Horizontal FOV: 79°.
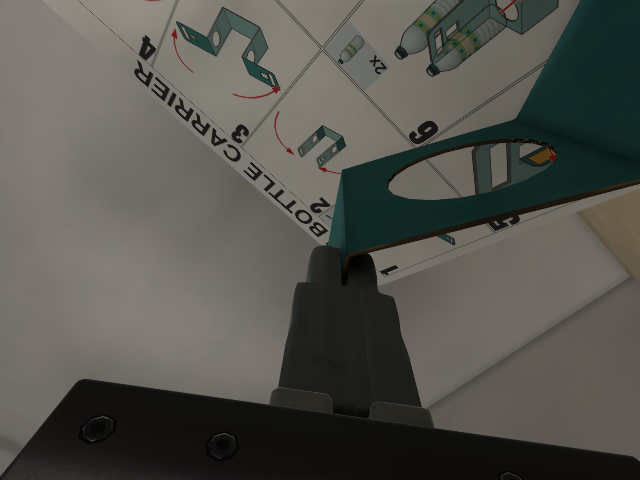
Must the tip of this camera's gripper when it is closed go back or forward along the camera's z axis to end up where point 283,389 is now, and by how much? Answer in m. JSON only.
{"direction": "back", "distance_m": 0.075}

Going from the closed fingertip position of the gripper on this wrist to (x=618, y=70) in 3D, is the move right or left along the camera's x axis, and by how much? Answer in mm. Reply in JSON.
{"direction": "right", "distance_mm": 103}

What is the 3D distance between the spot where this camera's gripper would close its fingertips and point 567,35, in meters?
0.16

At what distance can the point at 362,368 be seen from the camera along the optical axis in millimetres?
90

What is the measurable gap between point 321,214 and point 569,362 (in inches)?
25.63

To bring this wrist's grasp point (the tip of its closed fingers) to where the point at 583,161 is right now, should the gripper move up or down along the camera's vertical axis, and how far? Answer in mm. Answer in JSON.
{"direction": "up", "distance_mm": 42}

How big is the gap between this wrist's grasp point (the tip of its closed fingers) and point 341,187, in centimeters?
6.3

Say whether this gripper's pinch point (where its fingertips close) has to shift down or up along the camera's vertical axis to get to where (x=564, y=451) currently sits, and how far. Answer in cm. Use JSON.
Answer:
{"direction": "down", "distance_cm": 2.0}

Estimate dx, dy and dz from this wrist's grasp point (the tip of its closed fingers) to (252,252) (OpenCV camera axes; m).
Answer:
(-0.141, 0.009, 0.621)

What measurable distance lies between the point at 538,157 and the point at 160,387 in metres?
0.95

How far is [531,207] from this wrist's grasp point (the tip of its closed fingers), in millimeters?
72

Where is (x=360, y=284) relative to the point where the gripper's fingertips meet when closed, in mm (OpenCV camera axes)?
(6, -1, -29)

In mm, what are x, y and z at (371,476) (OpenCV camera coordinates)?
(7, 34, 55)

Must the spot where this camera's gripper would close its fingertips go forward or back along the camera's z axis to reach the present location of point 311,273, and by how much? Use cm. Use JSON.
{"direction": "back", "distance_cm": 2.5}

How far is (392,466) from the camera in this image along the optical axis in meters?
0.06

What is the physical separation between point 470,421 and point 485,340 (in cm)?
17.3

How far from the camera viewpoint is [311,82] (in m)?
0.29

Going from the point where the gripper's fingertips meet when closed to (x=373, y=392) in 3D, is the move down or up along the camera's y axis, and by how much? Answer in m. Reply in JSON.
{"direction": "down", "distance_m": 0.017}

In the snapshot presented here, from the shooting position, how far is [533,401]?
750mm

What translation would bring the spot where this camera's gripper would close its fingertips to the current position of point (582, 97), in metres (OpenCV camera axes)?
(0.099, -0.073, 0.005)
